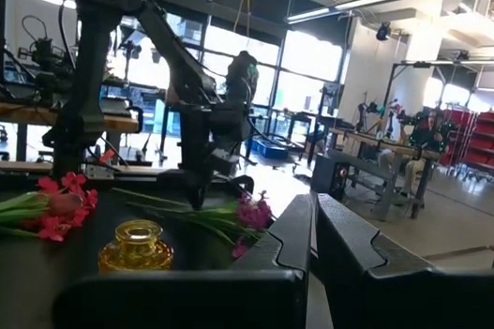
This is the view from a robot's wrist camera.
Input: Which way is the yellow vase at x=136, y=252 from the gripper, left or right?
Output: Left.
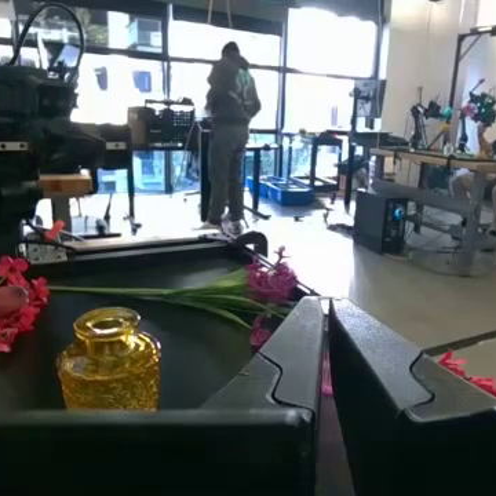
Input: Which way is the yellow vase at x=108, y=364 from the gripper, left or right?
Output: Left.
